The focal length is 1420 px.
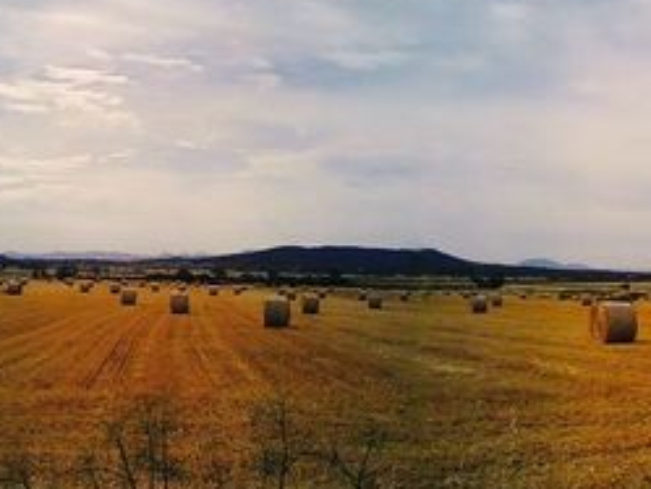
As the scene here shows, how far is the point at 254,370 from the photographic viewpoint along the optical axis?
27.1 metres

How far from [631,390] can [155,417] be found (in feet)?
30.1

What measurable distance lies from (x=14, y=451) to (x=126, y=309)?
4374cm

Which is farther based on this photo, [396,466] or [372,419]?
[372,419]

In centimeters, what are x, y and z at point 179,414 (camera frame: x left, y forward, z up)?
(198, 1907, -230)

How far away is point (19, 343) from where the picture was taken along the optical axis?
33305 millimetres

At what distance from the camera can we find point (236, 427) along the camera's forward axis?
1798cm

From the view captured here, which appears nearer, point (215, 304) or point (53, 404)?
point (53, 404)

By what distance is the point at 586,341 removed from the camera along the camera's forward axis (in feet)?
130

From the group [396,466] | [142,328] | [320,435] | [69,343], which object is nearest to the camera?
[396,466]

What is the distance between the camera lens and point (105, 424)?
59.0 ft

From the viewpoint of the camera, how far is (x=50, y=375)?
24.7 meters

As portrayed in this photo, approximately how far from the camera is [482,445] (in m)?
16.9

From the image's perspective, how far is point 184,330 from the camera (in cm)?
4123

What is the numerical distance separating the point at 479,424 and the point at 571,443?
6.64ft

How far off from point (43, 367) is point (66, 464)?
12.1 m

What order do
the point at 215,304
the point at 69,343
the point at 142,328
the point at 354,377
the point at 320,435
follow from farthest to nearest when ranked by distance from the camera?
the point at 215,304, the point at 142,328, the point at 69,343, the point at 354,377, the point at 320,435

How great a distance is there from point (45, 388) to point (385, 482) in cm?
974

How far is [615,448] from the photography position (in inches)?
655

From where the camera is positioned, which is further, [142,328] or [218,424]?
[142,328]

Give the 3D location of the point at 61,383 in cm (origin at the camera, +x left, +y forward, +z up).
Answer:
(438, 2321, -230)

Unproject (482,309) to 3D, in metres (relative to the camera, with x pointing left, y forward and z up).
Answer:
(-7.01, 65.64, -2.98)

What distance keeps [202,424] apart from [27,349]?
1437 centimetres
